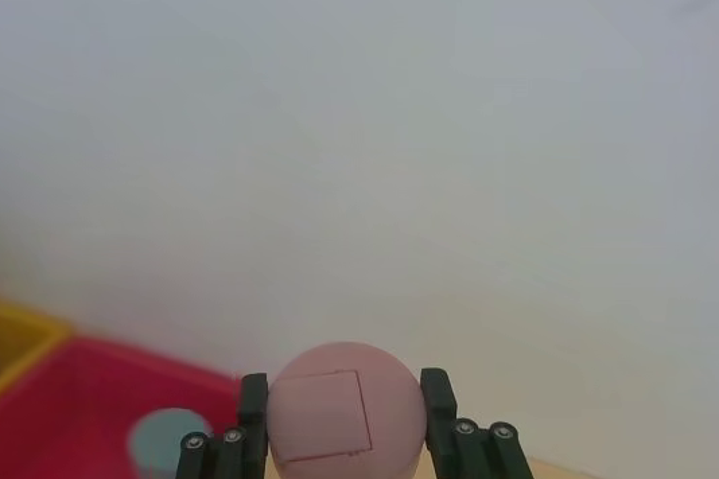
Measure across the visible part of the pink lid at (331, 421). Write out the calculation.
Real size ≈ 4.7 cm
Edges: (268, 421), (424, 421)
Size in pixels = 424 - 268 = 156 px
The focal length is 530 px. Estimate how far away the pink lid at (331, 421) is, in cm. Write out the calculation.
Depth = focal length × real size / size in pixels = 530 × 4.7 / 156 = 16.0 cm
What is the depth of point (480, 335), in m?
0.314
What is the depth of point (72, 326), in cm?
44.4
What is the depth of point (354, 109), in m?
0.274
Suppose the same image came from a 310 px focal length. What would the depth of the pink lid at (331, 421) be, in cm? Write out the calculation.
Depth = focal length × real size / size in pixels = 310 × 4.7 / 156 = 9.3 cm
